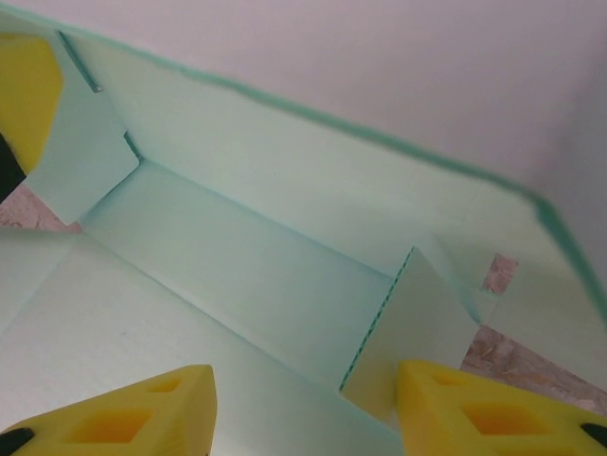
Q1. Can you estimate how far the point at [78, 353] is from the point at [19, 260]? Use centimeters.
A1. 4.7 cm.

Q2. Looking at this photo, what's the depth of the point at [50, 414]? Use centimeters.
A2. 7.0 cm.

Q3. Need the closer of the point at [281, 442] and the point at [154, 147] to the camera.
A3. The point at [281, 442].

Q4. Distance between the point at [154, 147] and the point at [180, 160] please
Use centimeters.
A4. 1.3 cm.

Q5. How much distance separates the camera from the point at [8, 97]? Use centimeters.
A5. 10.5 cm.

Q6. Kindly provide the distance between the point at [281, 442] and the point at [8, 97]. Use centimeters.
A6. 12.0 cm.

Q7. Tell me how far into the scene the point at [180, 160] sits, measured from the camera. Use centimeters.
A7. 15.1 cm.

